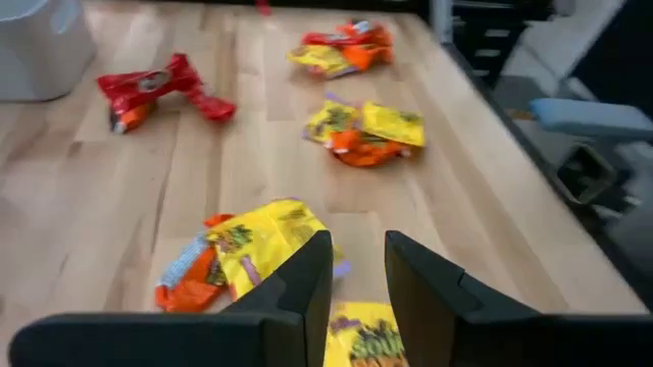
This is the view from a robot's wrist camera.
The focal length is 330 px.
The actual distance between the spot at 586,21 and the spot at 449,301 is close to 2.862 metres.
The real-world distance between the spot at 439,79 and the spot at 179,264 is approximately 0.388 metres.
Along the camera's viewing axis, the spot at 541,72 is 2.417 metres out.
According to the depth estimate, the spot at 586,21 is 2.129 metres from the camera.
